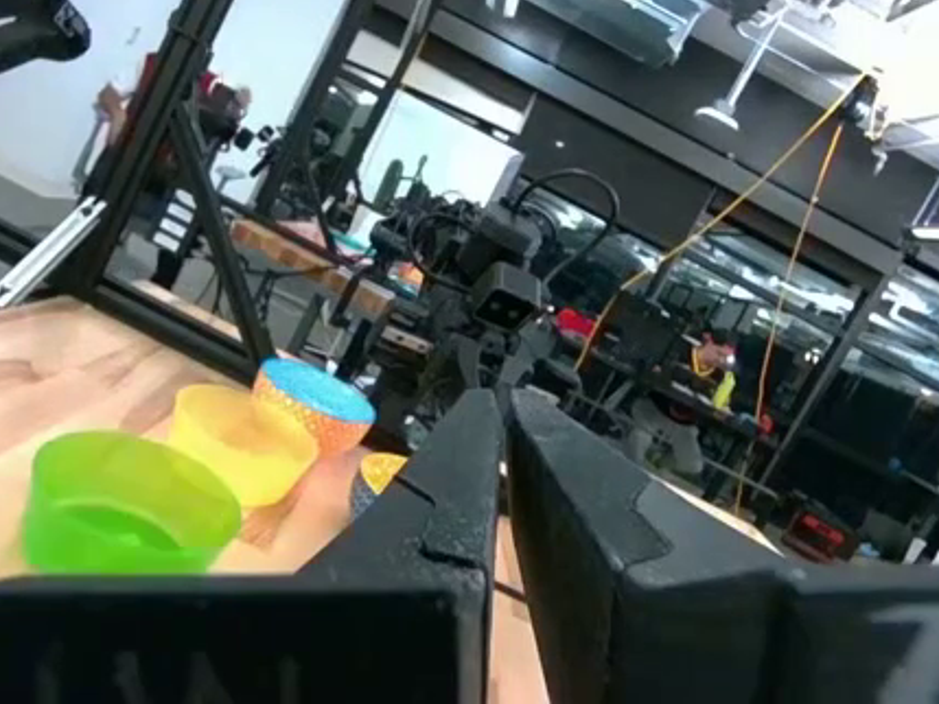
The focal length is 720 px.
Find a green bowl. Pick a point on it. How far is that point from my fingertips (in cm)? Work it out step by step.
Where the fingertips would meet: at (516, 431), depth ~ 10.9 cm
Green bowl: at (132, 514), depth ~ 44.3 cm
Ahead = object depth - fingertip depth = 44.3 - 10.9 = 33.4 cm
Right of the fingertips ~ -20.6 cm
Down from the fingertips ~ 11.0 cm
Straight-line distance = sqrt(ahead**2 + right**2 + down**2) = sqrt(33.4**2 + (-20.6)**2 + 11.0**2) = 40.8 cm
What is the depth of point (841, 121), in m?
4.366
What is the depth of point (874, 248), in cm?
442.1
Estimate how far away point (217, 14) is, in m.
0.709
